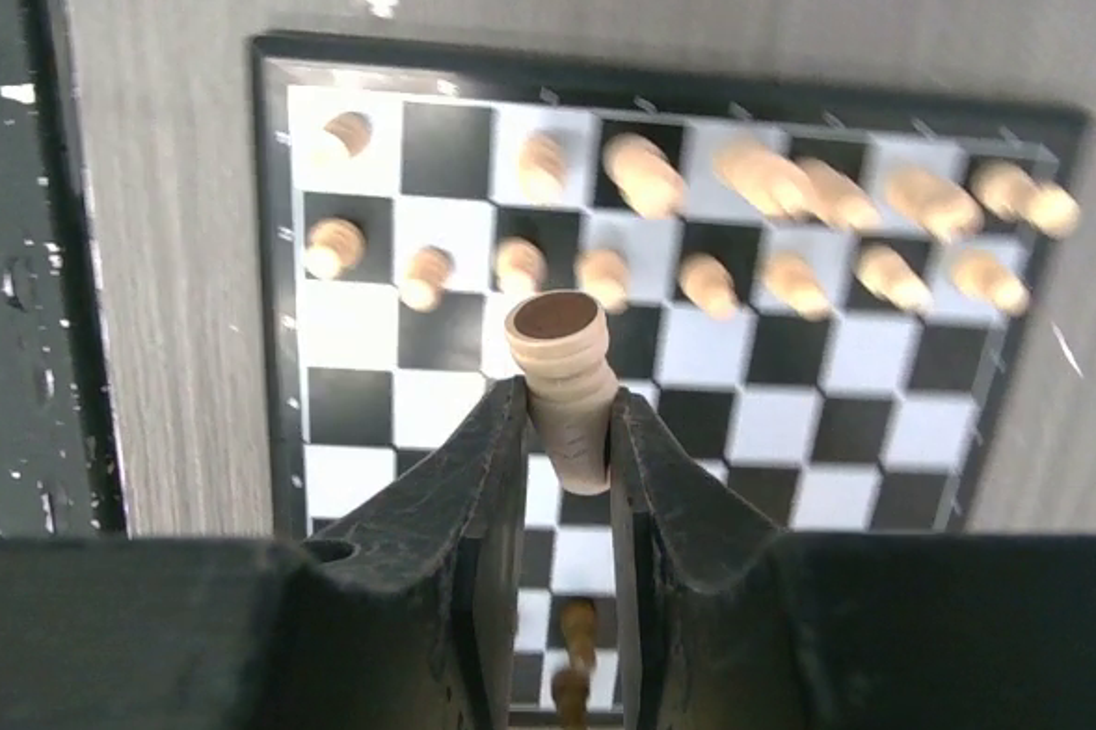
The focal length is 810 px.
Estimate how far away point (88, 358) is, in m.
0.30
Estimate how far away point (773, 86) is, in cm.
26.3
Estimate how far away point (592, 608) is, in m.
0.33
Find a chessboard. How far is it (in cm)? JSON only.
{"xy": [823, 393], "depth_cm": 30.3}
